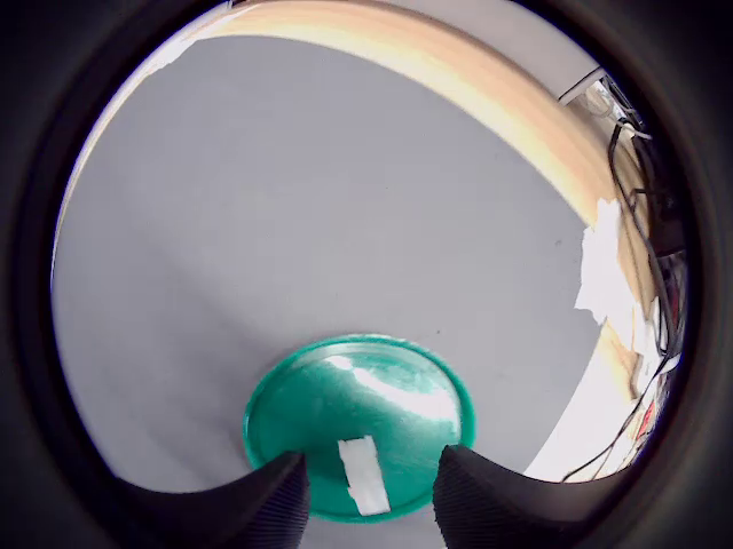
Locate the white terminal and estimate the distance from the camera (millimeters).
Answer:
(363,476), 102 millimeters

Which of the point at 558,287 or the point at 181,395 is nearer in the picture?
the point at 181,395

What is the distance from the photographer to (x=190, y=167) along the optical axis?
104 millimetres

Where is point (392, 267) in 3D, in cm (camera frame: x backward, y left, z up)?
(-11.3, -0.8, 0.6)

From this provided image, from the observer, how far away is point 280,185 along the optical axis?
0.109 metres

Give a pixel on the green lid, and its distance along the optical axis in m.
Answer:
[396,395], 0.106 m

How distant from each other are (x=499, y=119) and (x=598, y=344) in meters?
0.132

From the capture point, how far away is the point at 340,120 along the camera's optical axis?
0.373 feet

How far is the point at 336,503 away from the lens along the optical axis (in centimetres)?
9.9

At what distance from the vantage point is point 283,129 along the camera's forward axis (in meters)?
0.110

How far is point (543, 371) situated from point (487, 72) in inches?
6.51

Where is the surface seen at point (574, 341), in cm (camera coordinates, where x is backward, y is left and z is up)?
(-12.3, -10.1, -2.9)

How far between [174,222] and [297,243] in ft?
0.179

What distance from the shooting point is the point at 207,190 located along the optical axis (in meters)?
0.105

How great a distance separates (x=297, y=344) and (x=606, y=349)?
0.547ft

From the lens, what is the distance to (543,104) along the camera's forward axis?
5.33 inches

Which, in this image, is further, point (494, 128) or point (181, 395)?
point (494, 128)

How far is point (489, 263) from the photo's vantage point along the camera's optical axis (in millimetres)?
118
